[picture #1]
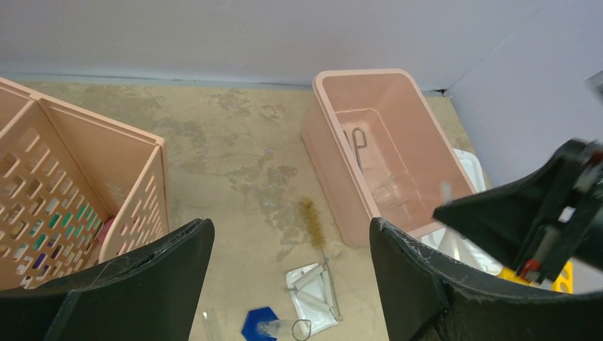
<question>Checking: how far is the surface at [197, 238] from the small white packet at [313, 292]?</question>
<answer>15.4 in</answer>
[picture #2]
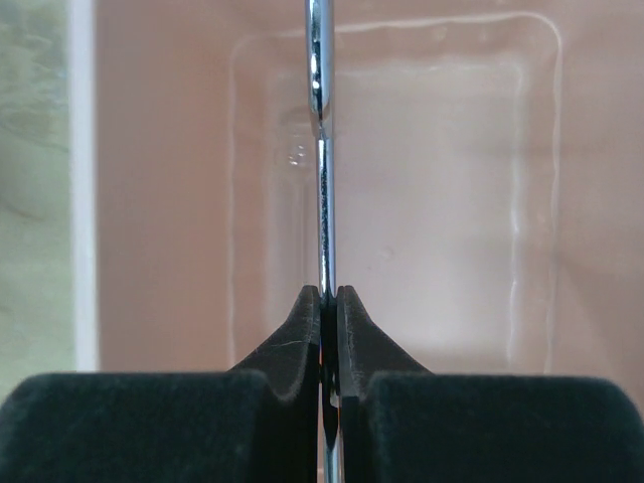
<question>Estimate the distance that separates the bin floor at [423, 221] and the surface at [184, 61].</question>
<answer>6.4 in</answer>
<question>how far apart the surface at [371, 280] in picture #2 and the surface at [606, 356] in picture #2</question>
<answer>5.7 in</answer>
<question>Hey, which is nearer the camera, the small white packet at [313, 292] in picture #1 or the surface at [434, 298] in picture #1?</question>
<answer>the surface at [434, 298] in picture #1</answer>
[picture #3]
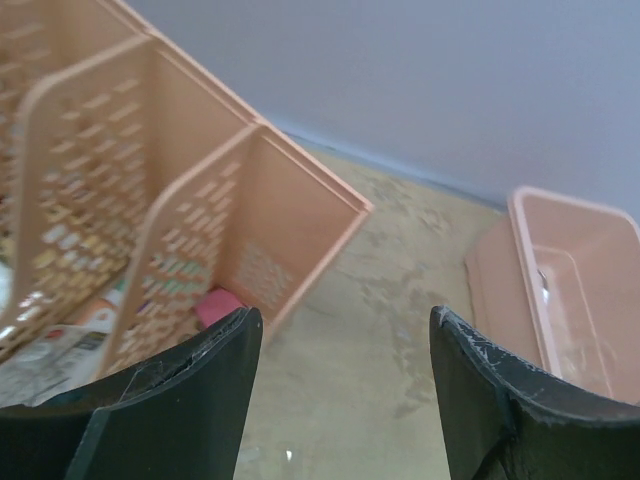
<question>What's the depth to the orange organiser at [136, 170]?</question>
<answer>13.6 in</answer>
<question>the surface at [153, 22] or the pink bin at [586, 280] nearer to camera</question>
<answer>the surface at [153, 22]</answer>
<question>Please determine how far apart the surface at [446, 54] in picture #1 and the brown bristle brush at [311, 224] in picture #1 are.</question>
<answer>20.6 in</answer>
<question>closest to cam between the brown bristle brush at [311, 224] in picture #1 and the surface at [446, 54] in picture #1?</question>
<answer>the brown bristle brush at [311, 224] in picture #1</answer>
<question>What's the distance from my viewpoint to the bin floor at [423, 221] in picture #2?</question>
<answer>10.8 in</answer>
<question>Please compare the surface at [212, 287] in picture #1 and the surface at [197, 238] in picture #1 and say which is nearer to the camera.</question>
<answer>the surface at [197, 238] in picture #1</answer>
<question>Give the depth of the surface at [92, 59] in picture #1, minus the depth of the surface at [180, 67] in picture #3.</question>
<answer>8.9 in</answer>
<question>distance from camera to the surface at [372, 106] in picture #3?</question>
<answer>22.2 in</answer>
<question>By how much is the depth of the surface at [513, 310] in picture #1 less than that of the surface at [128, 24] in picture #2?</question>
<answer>5.0 in</answer>
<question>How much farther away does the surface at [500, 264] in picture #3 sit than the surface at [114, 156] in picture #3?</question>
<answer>7.5 in</answer>
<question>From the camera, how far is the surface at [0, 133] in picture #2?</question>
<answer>13.7 in</answer>
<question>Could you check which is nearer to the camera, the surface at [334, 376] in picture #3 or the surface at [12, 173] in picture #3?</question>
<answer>the surface at [12, 173] in picture #3</answer>
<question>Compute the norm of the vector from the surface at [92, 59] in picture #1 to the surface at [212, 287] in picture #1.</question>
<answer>16.2 in</answer>
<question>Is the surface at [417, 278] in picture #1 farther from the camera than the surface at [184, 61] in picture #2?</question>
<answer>no</answer>
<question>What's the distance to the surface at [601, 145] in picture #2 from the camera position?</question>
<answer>6.9 in</answer>
